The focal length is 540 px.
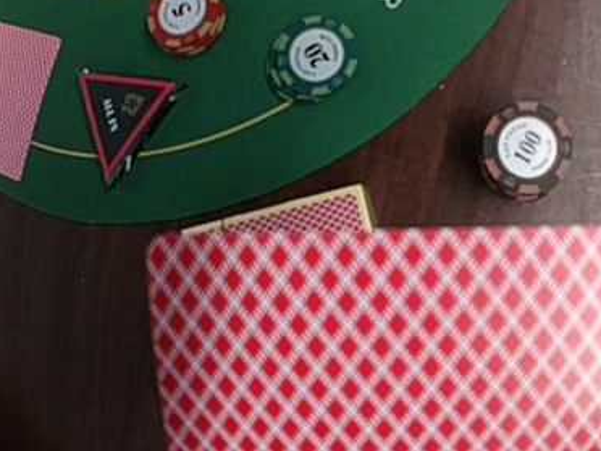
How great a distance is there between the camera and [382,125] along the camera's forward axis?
0.256 meters

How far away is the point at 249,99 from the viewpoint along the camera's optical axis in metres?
0.270

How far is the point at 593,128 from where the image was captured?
23.6 cm

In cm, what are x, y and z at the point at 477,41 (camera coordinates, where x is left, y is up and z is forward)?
(-8.4, 9.0, 24.4)

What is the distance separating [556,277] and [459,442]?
24 mm

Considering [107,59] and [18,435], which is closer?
[107,59]

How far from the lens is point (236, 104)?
0.891 feet

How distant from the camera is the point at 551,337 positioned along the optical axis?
5.9 centimetres

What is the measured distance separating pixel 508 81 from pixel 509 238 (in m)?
0.213

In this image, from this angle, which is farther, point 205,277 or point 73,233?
point 73,233

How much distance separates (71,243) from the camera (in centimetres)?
30.0

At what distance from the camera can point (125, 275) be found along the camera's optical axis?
0.293m

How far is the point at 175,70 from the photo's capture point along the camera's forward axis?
0.912 feet

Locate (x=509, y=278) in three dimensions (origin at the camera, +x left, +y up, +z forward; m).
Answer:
(-0.024, -0.006, 0.059)

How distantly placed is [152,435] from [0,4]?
284 millimetres

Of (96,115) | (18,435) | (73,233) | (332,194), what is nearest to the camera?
(332,194)

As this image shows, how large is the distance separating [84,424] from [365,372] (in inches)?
11.86

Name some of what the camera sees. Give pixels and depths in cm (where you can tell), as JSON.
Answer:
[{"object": "pink-patterned card pack", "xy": [283, 217]}, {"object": "pink-backed playing card", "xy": [399, 404], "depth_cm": 6.3}]
